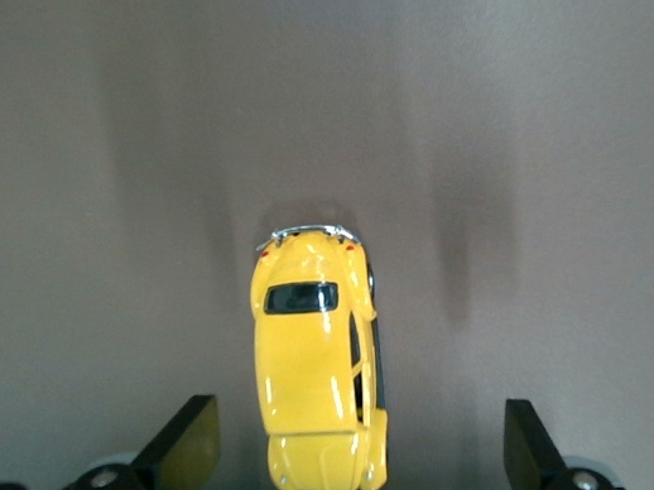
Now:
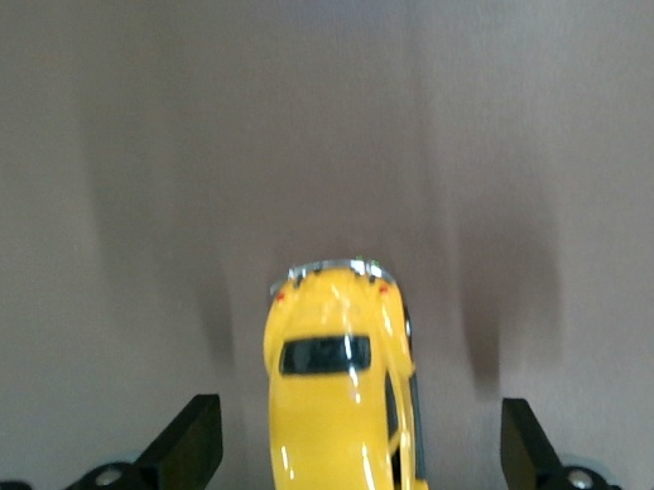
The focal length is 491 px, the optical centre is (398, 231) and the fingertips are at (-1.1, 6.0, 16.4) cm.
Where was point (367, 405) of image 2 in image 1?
[334, 338]
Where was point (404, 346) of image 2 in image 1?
[367, 294]
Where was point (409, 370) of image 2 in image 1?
[371, 314]
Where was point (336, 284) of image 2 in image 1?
[311, 244]
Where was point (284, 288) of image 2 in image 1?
[268, 247]
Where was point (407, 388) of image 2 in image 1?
[368, 327]
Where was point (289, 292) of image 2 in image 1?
[272, 250]
